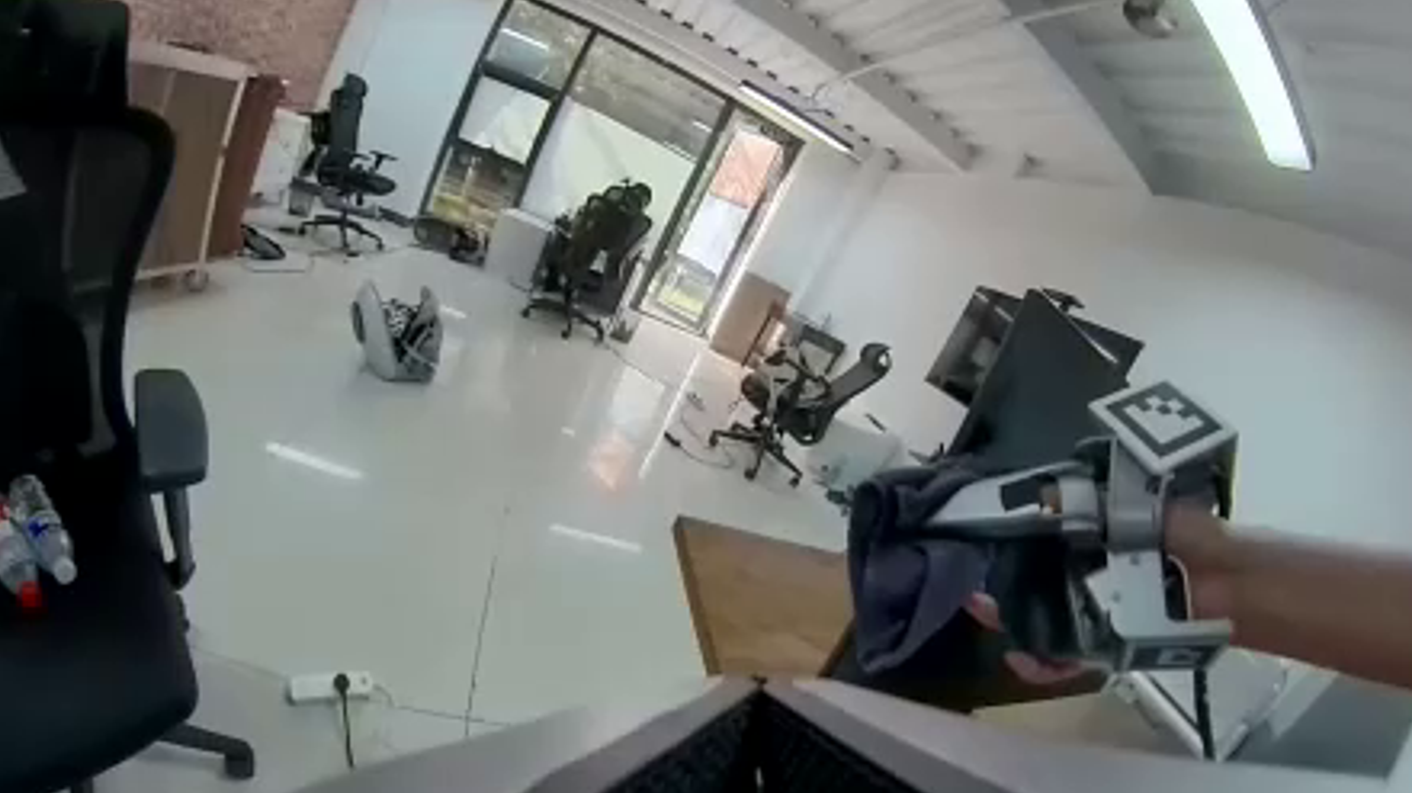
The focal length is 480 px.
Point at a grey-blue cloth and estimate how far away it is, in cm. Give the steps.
Position in the image: (909, 582)
Edge pixels: (911, 470), (927, 636)
Size in pixels = sqrt((927 - 911)^2 + (636 - 470)^2) = 167 px
True size ≈ 9.9 cm
Depth = focal length * true size / size in pixels = 480 * 9.9 / 167 = 28.5 cm
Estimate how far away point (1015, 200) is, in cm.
301.4
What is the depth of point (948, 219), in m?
3.580
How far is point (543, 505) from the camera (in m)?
1.605
